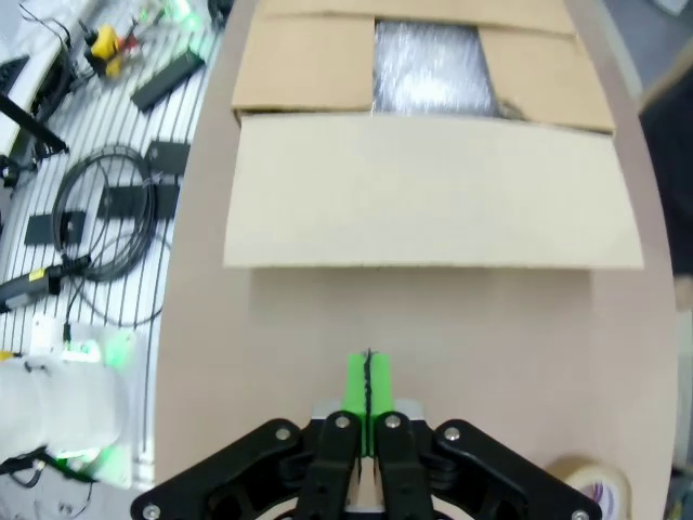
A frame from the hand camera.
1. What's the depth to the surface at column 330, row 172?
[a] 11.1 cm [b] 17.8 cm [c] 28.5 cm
c
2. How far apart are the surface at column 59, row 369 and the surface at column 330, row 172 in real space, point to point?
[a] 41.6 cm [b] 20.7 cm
a
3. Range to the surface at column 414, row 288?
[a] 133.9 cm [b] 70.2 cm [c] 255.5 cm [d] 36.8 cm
d
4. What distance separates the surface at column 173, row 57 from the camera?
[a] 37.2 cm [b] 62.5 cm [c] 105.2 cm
b
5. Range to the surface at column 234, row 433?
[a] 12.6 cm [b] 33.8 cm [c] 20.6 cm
b
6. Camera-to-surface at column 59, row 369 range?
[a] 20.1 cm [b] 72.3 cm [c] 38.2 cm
c
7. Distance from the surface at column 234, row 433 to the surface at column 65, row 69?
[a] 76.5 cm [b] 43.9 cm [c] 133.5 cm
a
